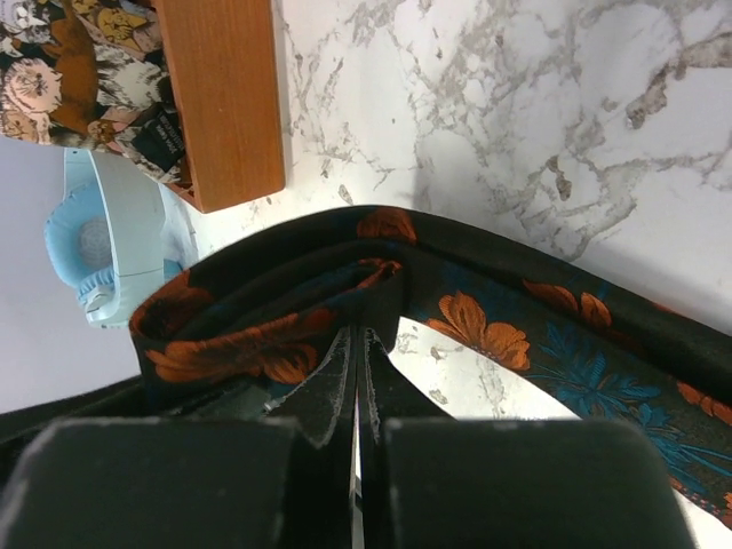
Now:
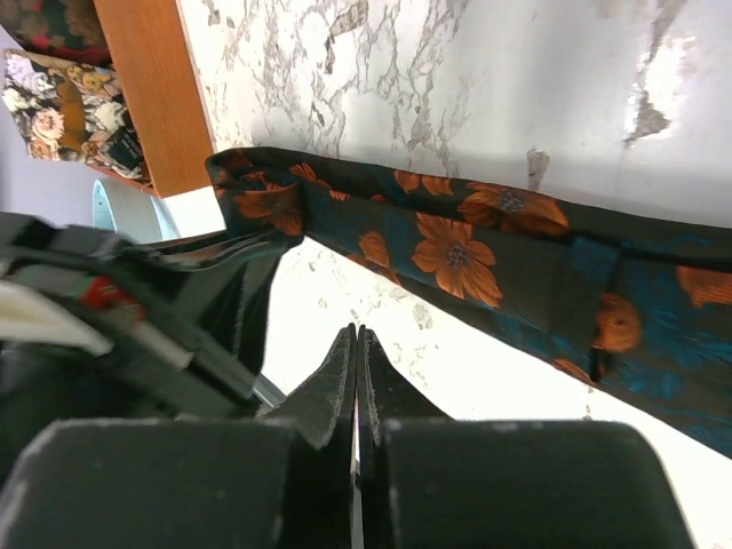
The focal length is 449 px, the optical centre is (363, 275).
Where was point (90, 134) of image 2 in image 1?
[104, 109]
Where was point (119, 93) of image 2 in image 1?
[158, 48]
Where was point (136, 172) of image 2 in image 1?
[173, 174]
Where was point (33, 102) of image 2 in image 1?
[8, 45]
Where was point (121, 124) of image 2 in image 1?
[156, 98]
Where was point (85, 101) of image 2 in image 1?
[99, 55]
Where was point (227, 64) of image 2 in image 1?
[355, 33]
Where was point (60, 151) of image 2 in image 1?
[51, 131]
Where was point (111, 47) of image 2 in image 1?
out of view
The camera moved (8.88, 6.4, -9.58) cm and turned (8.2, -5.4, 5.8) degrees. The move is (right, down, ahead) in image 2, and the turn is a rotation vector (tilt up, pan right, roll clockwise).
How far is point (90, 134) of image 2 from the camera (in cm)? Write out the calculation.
In image 1: (104, 109)
Lens distortion: small
With the camera's turn undone = (104, 109) rotated by (-8.2, 5.4, -5.8) degrees = (155, 207)
Disparity in y = 207 − 134 = 73 px
Pixels from centre = 207 − 275 = -68 px
Depth = (focal length × move down − pixels from centre × move ahead) ÷ disparity = (449 × 6.4 − (-68) × (-9.58)) ÷ 73 = (2873.6 − 651.44) ÷ 73 = 2222.16 ÷ 73 = 30.4 cm
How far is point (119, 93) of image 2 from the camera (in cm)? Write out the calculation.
In image 1: (158, 48)
Lens distortion: small
With the camera's turn undone = (158, 48) rotated by (-8.2, 5.4, -5.8) degrees = (200, 148)
Disparity in x = 200 − 119 = 81 px
Pixels from centre = 200 − 363 = -163 px
Depth = (focal length × move right − pixels from centre × move ahead) ÷ disparity = (449 × 8.88 − (-163) × (-9.58)) ÷ 81 = (3987.12 − 1561.54) ÷ 81 = 2425.58 ÷ 81 = 29.9 cm
